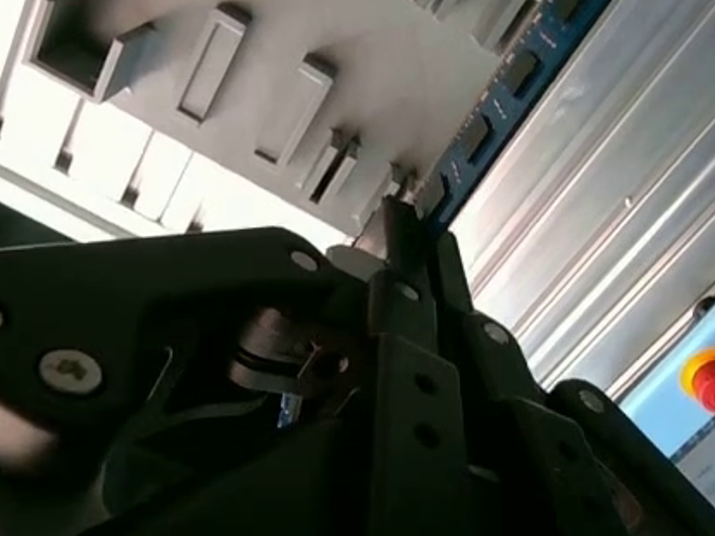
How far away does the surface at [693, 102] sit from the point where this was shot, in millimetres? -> The depth is 346 millimetres.
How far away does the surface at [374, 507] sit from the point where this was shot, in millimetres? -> The depth is 72 millimetres.
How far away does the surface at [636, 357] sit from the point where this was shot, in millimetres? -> The depth is 419 millimetres.
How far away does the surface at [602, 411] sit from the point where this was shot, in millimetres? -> The depth is 122 millimetres.
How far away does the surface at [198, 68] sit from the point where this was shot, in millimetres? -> The depth is 334 millimetres.
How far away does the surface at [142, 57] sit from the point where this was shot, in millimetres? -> The depth is 343 millimetres.
